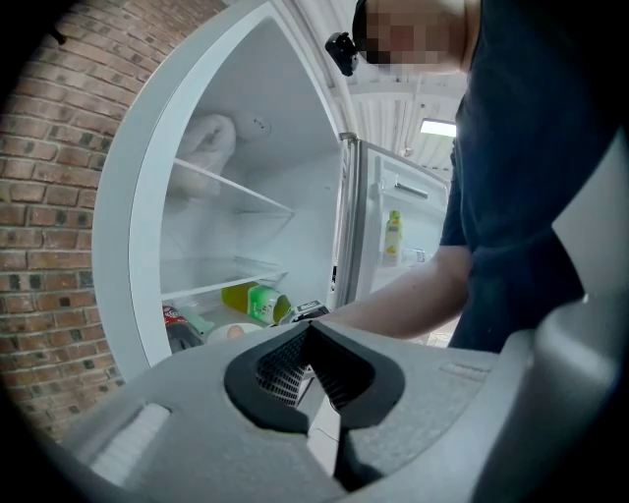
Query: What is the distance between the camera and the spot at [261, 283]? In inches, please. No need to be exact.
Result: The camera is 21 inches from the spot at [261, 283].
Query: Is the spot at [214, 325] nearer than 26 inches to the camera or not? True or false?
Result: true
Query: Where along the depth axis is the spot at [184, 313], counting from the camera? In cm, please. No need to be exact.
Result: Roughly 33 centimeters.
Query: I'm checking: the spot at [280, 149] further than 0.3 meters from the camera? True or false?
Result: true
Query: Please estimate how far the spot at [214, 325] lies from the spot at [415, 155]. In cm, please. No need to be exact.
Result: 355 centimeters or so.
